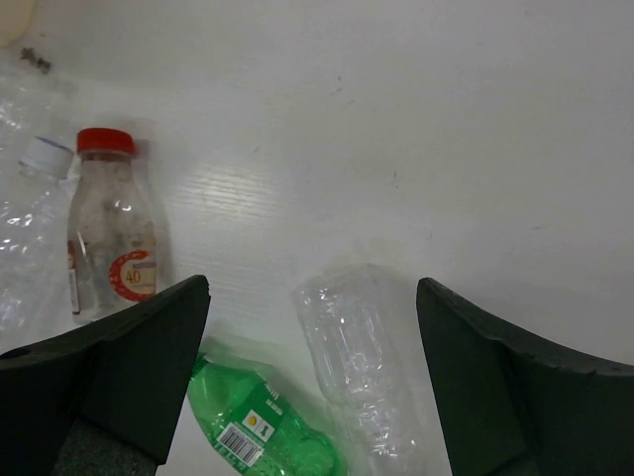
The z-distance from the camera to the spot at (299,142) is 12.5in.
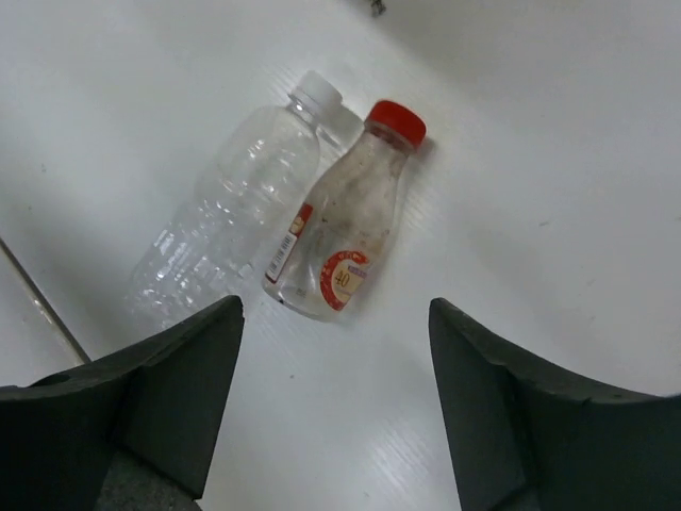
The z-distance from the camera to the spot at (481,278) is 11.0in.
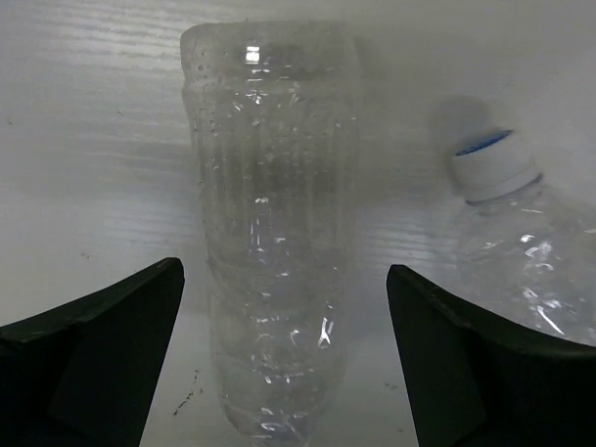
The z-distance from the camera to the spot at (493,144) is 6.5in.
